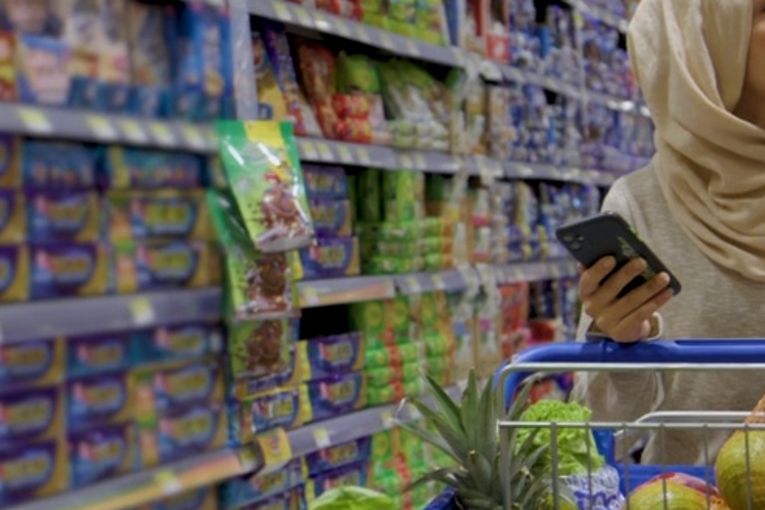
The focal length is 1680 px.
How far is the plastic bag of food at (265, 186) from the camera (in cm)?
325.2
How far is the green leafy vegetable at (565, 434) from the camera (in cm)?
171.5
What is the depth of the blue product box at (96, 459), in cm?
296.3
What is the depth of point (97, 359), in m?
2.969
